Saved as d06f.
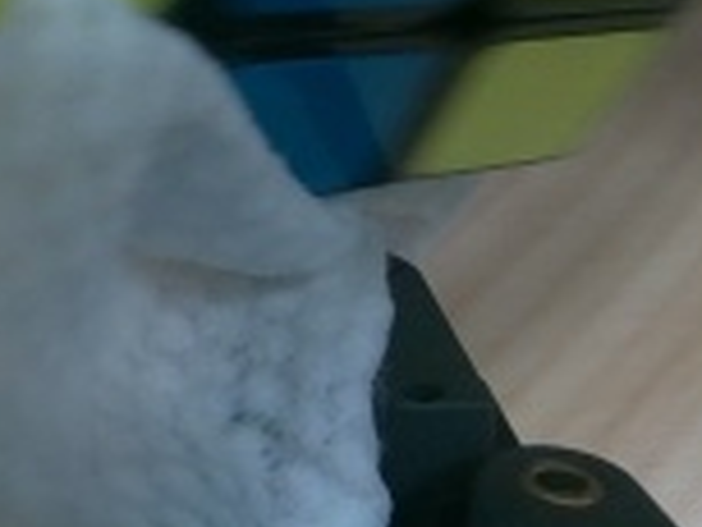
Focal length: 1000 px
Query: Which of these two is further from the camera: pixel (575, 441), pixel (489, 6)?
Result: Pixel (575, 441)
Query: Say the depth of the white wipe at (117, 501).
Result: 61 mm
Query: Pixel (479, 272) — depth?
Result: 129 mm
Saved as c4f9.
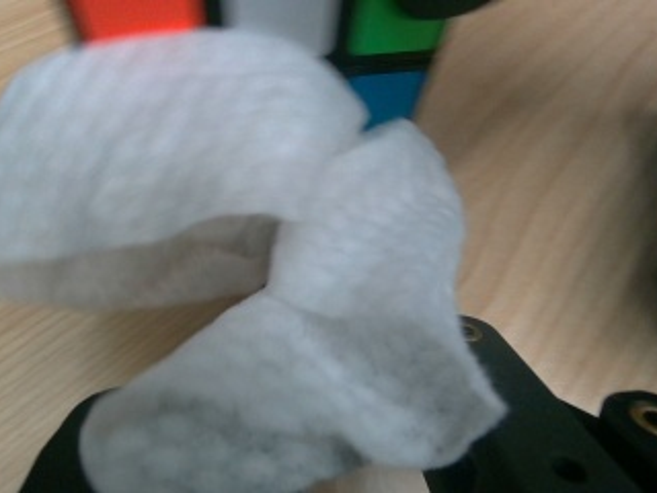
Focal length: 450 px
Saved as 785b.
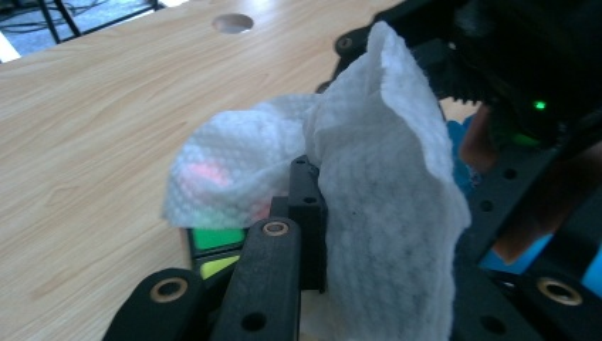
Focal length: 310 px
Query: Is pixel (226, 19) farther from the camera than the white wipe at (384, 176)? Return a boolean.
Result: True
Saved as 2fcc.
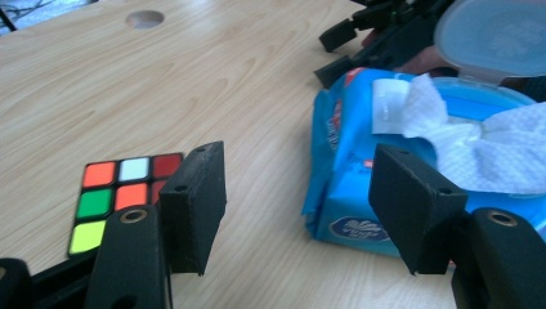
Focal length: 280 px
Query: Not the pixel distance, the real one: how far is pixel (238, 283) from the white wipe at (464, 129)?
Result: 171 mm
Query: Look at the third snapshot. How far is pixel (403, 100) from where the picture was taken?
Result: 65 mm
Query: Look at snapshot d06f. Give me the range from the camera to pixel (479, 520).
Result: 71 mm
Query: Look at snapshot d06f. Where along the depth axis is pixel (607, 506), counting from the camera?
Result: 72 mm
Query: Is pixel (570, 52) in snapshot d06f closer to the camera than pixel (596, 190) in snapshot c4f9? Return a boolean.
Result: True
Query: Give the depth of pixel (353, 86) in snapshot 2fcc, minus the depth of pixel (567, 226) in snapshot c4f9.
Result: 35 mm
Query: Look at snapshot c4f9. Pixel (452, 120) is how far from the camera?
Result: 165 mm
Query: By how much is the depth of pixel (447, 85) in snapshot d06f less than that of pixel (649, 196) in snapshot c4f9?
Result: 87 mm
